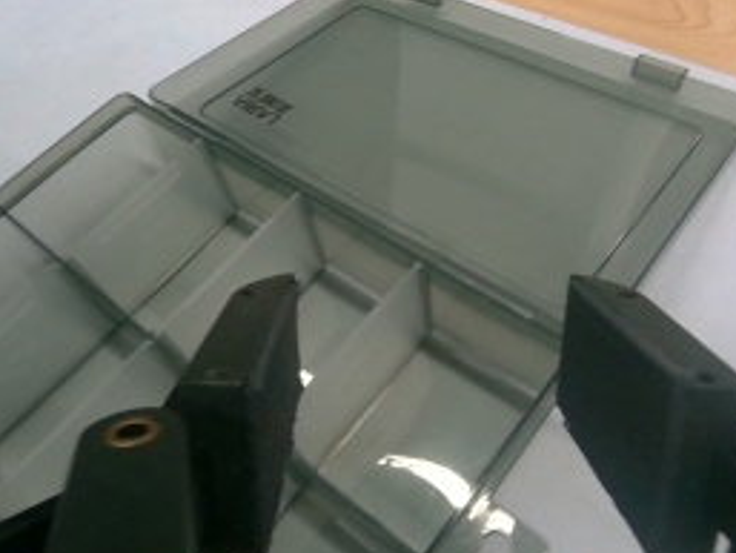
sensor-to-point at column 81, row 147 distance: 0.240 m.
the point at column 64, row 350 observed depth: 0.216 m.
Euclidean the point at column 178, row 330–the point at column 694, row 15: 0.287 m.
distance between the point at column 605, row 520 and the point at column 64, row 350: 0.183 m.
the point at column 605, row 520 depth estimate: 0.172 m.
estimated depth of the point at column 373, row 388: 0.195 m.
closest to lens, the point at column 213, row 414 or the point at column 694, row 15: The point at column 213, row 414.
